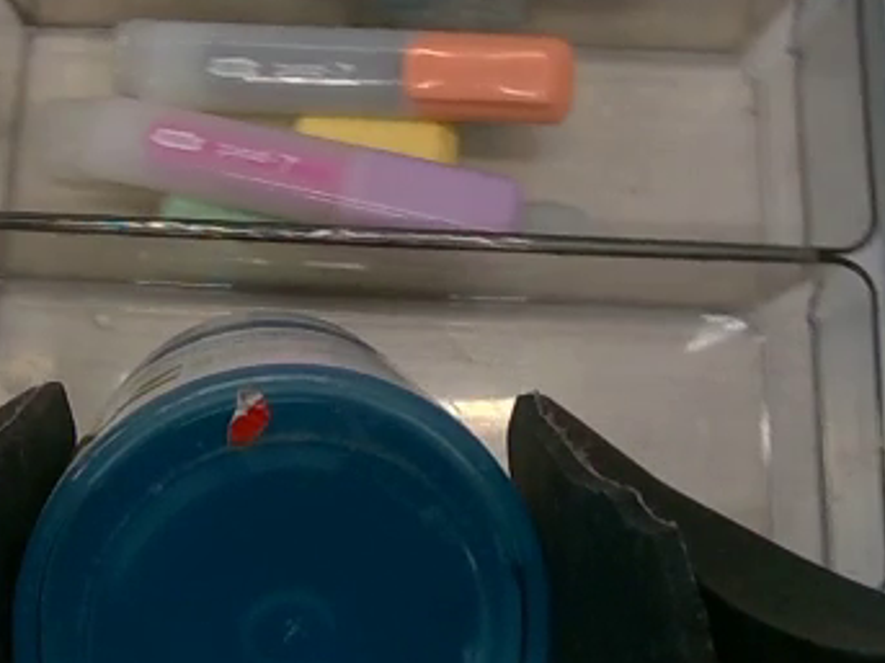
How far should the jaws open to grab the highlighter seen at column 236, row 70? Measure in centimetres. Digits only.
2.4
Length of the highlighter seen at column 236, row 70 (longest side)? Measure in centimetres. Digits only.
12.9
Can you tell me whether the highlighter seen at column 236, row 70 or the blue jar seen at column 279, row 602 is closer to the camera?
blue jar
